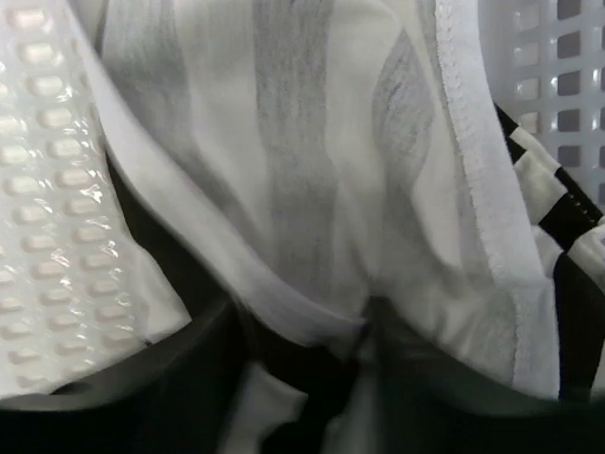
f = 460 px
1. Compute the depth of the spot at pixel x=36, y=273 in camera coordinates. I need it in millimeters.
roughly 156 millimeters
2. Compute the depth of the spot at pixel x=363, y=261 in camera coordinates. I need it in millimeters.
roughly 150 millimeters
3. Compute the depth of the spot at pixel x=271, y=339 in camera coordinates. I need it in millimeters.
roughly 146 millimeters
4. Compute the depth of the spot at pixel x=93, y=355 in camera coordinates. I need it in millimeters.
roughly 164 millimeters
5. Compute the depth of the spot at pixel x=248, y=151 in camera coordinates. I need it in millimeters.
roughly 143 millimeters
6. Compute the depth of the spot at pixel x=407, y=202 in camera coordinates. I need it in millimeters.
roughly 139 millimeters
